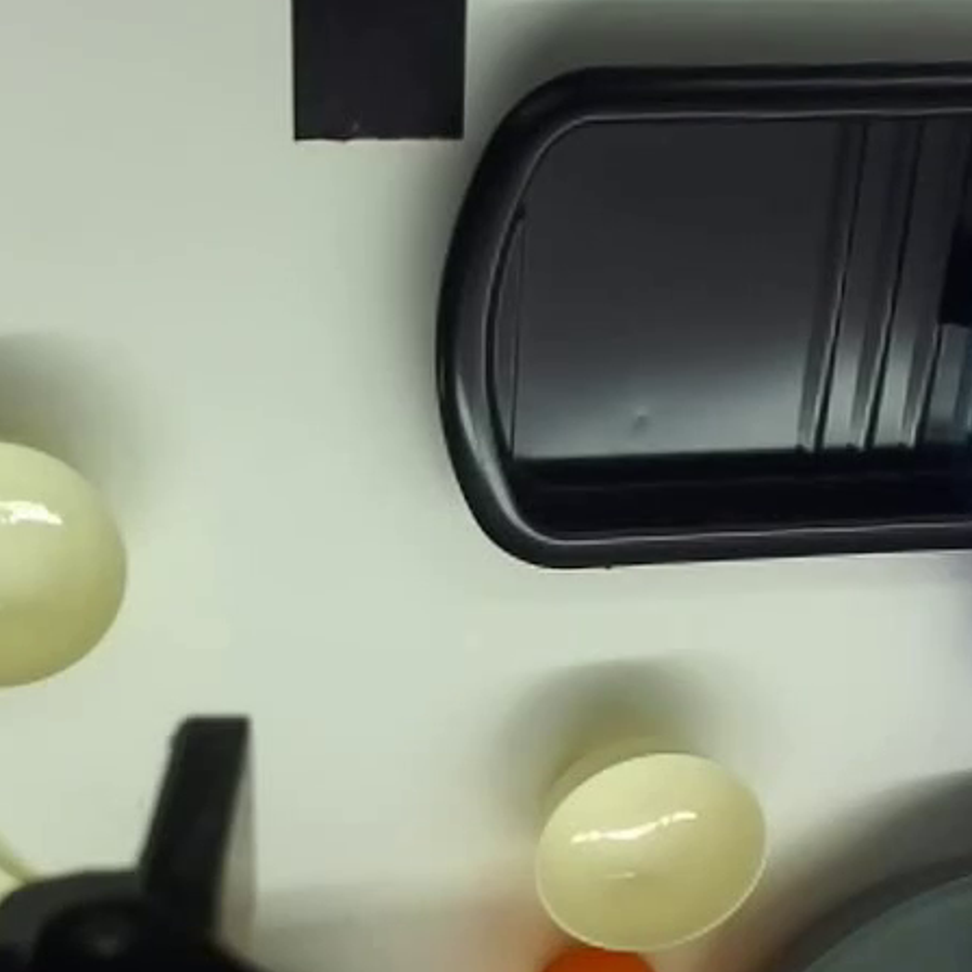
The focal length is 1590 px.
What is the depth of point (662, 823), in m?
0.565
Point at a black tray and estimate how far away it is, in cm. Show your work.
Position in the image: (732, 222)
Edges: (853, 67), (859, 549)
Size in pixels = √((859 − 853)² + (549 − 67)²) = 482 px
True size ≈ 15.1 cm
Depth = focal length × true size / size in pixels = 1590 × 15.1 / 482 = 49.8 cm
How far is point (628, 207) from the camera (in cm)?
48.2
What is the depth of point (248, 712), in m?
0.548
